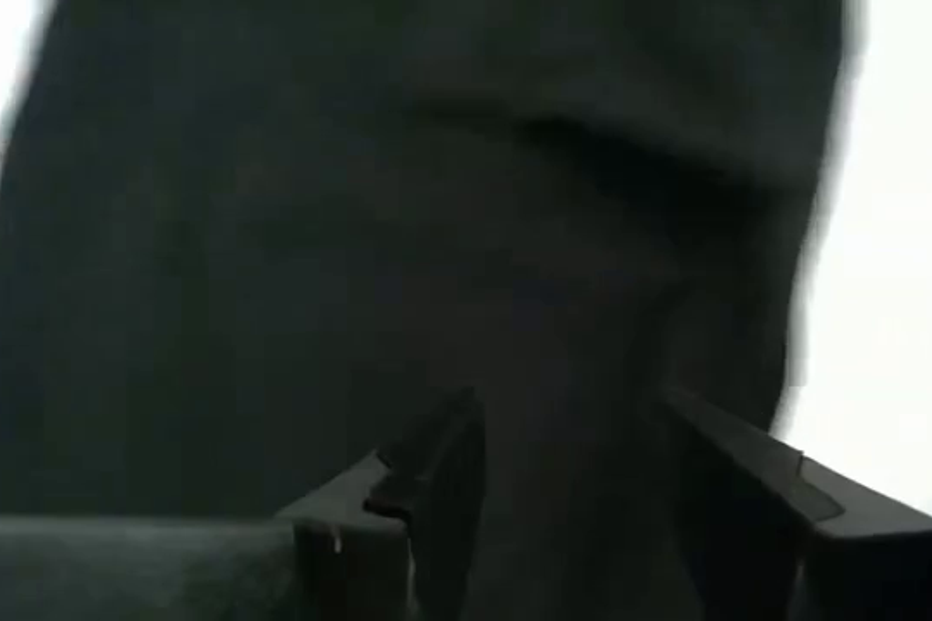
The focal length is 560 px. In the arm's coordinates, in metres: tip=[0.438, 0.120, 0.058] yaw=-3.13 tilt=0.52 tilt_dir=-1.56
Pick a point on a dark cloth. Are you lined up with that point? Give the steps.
Dark cloth: at (368, 206)
Where the gripper would land: (550, 407)
Offset right in the picture ≈ -0.056 m
Offset up in the picture ≈ 0.062 m
Picture right, in the arm's axes = (cos(yaw), sin(yaw)) = (cos(-3.13), sin(-3.13)) = (-1.000, -0.012)
Picture up, in the arm's axes = (-sin(yaw), cos(yaw)) = (0.012, -1.000)
Move = offset right × picture right + offset up × picture up = -0.056 × (-1.000, -0.012) + 0.062 × (0.012, -1.000) = (0.057, -0.061) m
New position = tip + move = (0.438, 0.120) + (0.057, -0.061) = (0.495, 0.059) m
Length of the move = √(0.057² + (-0.061)²) = 0.083 m
Lined up (within 0.02 m)? 0.083 ≥ 0.02, so no
